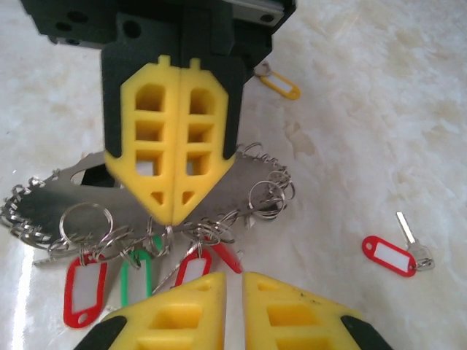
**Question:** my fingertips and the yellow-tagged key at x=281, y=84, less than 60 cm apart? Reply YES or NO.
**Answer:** YES

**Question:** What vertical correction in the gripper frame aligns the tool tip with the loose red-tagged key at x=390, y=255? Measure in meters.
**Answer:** 0.090 m down

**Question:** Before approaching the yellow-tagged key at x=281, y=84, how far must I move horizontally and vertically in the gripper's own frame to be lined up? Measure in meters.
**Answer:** 0.052 m right, 0.029 m up

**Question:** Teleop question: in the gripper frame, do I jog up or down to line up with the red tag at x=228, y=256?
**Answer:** down

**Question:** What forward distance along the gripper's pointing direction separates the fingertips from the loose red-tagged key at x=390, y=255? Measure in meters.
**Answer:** 0.118 m

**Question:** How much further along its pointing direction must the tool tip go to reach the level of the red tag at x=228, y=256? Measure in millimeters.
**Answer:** 96 mm

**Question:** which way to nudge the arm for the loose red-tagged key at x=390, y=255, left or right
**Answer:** right

